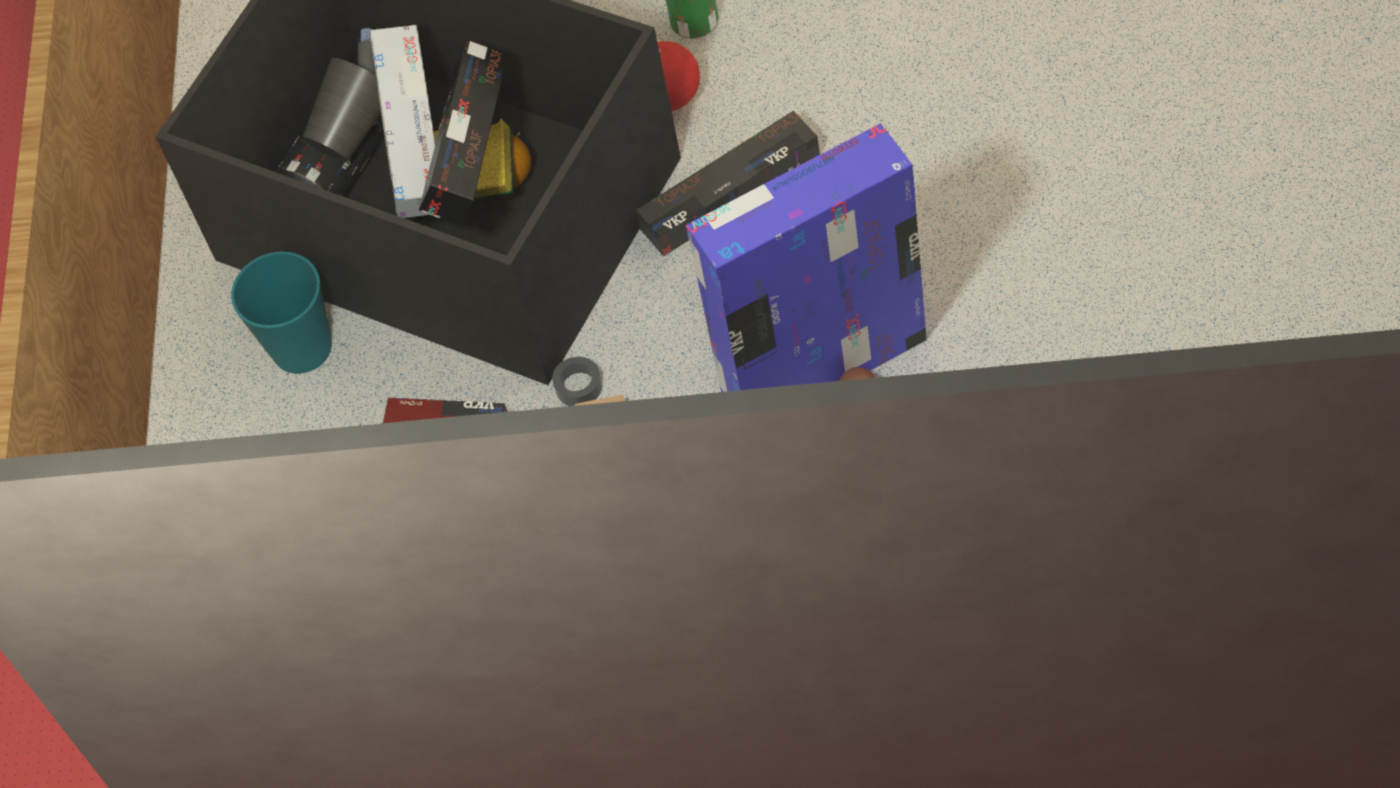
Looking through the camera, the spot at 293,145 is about 9 feet away.
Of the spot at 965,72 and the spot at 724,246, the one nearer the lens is the spot at 724,246.
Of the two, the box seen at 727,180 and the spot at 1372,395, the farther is the box seen at 727,180.
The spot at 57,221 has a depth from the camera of 9 feet.
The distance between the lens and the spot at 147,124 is 10 feet.
